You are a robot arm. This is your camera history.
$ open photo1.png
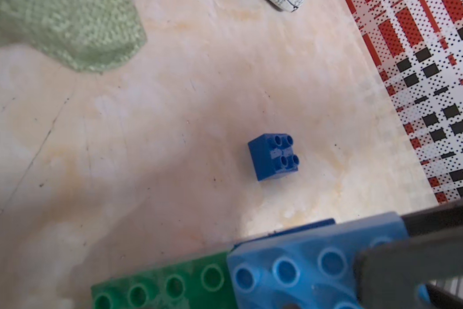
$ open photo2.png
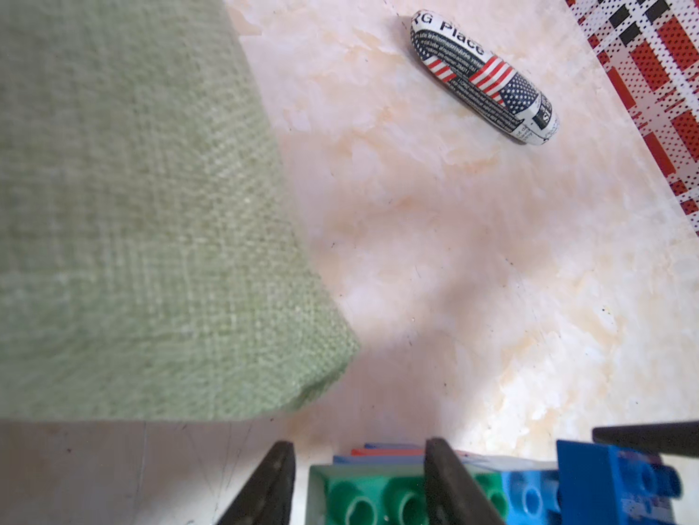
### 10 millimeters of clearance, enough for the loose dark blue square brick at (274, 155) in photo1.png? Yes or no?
no

